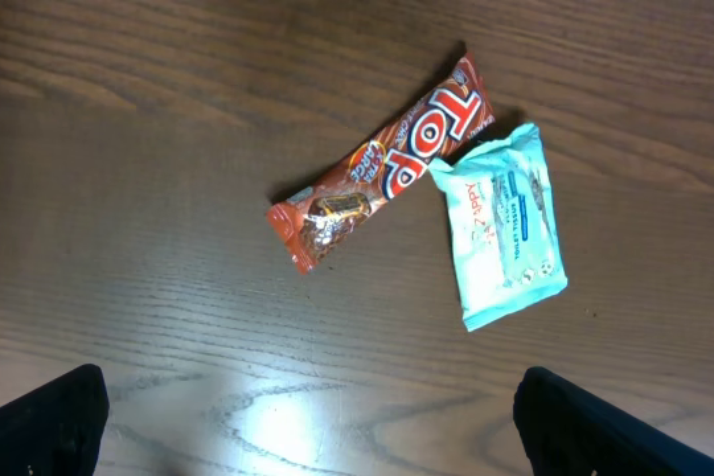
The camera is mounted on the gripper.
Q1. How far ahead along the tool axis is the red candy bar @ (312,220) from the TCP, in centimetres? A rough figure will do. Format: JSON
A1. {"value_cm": 19}

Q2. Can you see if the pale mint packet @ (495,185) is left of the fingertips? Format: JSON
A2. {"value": false}

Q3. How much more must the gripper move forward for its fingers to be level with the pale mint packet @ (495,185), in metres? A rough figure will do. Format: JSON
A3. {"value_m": 0.20}

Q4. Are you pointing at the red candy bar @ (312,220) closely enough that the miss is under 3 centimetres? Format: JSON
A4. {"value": false}

